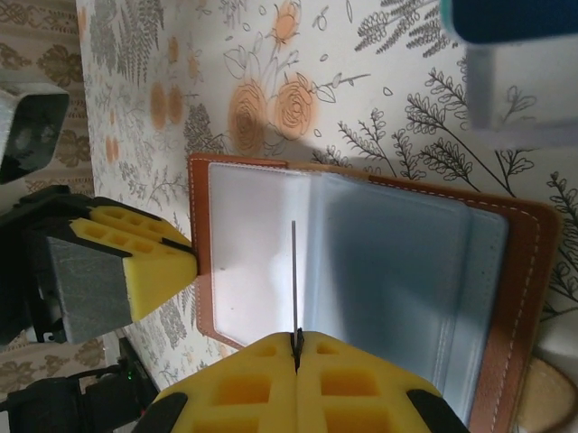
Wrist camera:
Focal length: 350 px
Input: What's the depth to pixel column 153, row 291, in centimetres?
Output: ~17.3 centimetres
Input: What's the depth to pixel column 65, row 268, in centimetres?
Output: ~16.0 centimetres
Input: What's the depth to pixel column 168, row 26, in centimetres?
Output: ~26.4 centimetres
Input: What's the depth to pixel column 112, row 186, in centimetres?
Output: ~48.6 centimetres
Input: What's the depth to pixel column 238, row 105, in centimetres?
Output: ~19.8 centimetres
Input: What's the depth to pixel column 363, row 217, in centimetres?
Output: ~12.3 centimetres
